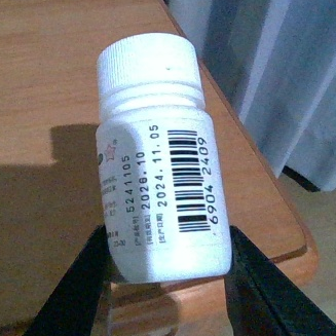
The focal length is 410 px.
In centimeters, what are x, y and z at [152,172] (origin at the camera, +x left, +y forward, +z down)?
(0.3, 8.6, 0.1)

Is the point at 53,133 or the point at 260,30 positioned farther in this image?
the point at 260,30

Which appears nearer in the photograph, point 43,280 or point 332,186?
point 43,280

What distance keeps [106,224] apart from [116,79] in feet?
0.109

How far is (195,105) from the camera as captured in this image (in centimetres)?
9.6

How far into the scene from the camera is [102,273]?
0.080 metres

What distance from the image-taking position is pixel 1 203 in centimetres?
17.0

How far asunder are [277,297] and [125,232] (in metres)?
0.032

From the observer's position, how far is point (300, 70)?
0.574 m

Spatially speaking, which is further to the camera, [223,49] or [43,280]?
[223,49]

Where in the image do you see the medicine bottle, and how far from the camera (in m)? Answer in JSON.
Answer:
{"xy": [157, 178], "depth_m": 0.086}

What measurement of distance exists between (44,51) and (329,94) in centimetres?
51.8

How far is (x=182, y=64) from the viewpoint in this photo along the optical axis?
0.096 meters

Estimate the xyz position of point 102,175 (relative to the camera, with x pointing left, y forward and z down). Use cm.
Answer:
(1.5, 9.4, 0.2)

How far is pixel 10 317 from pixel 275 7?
422 millimetres

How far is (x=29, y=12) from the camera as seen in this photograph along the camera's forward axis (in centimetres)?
26.4

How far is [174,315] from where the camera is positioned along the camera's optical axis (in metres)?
0.149

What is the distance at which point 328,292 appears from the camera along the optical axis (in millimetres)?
727
